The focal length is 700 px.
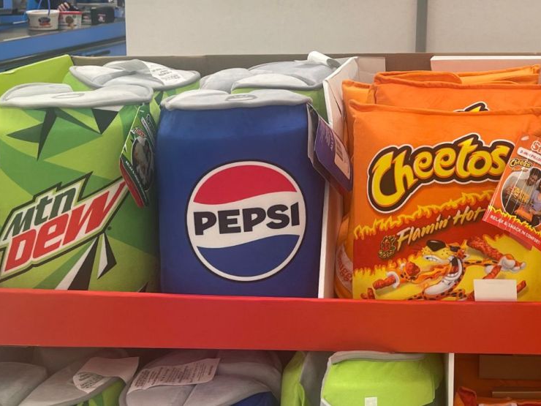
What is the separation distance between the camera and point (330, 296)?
1.39m

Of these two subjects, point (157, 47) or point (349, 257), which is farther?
point (157, 47)

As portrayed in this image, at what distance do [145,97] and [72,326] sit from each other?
18.6 inches

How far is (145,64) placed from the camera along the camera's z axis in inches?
70.7

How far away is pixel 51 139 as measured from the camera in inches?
52.2

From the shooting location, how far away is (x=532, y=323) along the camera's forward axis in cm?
121

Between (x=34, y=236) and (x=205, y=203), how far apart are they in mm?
336

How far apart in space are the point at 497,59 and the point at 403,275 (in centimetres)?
83

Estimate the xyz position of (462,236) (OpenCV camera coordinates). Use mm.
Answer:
(357, 63, 1286)

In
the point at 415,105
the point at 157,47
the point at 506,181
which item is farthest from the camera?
the point at 157,47

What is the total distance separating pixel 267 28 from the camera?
9.48ft

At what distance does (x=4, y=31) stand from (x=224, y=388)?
5182 mm

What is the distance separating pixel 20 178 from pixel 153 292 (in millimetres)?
365

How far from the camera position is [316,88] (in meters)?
1.51

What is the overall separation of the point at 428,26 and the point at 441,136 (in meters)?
1.49

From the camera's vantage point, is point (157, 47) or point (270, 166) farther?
point (157, 47)

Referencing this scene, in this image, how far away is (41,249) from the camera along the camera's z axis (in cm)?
135

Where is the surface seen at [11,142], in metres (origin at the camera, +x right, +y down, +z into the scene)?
(-0.49, -0.11, 1.33)

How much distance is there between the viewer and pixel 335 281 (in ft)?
4.81

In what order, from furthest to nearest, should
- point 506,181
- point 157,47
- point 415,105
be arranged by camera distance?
point 157,47 > point 415,105 > point 506,181

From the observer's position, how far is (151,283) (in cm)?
148

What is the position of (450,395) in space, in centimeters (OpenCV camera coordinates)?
(33, 35, 125)
